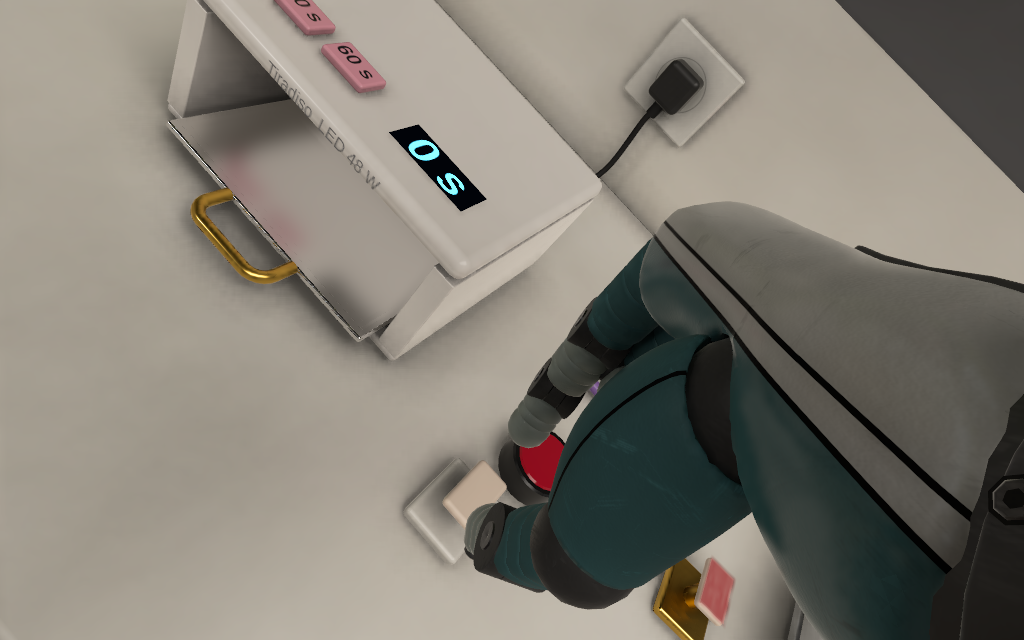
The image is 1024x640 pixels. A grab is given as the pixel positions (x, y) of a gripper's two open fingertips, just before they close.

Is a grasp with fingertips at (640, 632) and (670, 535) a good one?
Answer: No

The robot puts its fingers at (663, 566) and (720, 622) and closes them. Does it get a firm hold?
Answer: Yes

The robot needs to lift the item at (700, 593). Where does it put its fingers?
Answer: [[662, 574], [717, 628]]

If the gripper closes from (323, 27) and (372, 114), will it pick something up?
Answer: No

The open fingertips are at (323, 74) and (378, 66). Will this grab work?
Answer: Yes

